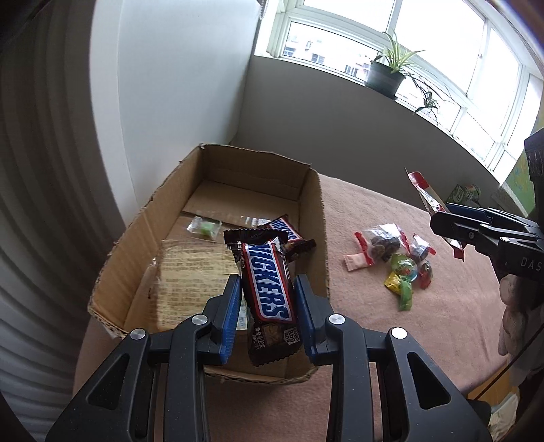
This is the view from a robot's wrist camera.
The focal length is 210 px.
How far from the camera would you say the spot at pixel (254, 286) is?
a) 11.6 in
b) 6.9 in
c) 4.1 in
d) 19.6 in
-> c
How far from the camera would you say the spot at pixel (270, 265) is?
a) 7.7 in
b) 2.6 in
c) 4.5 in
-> c
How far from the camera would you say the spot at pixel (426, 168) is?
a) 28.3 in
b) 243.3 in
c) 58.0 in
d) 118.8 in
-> a
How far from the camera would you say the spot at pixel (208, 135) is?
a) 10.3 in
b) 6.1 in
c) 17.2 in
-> c
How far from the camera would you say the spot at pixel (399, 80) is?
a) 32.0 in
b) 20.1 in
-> b
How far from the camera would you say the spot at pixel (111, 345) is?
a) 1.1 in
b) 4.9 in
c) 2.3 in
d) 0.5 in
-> b
